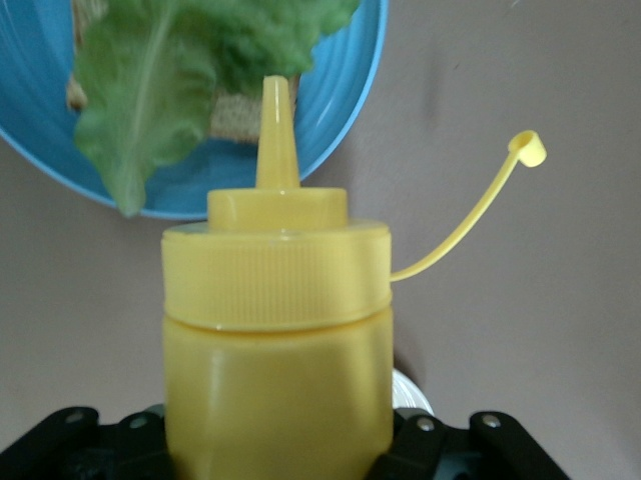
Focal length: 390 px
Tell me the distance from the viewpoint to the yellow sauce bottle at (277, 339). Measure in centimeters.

The depth of the yellow sauce bottle at (277, 339) is 7.8 cm.

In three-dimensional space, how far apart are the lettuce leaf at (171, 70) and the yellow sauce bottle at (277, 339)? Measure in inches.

The 3D distance between the lettuce leaf at (171, 70) and the yellow sauce bottle at (277, 339) comes to 5.7 in.

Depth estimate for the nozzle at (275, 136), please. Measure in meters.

The camera sees the nozzle at (275, 136) at a depth of 0.123 m.

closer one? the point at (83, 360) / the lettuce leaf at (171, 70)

Measured from the camera, the closer of the point at (83, 360) and the lettuce leaf at (171, 70) is the lettuce leaf at (171, 70).

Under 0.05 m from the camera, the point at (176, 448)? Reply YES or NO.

NO

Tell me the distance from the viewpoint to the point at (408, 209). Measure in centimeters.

Measured from the camera, the point at (408, 209) is 24.6 cm away.

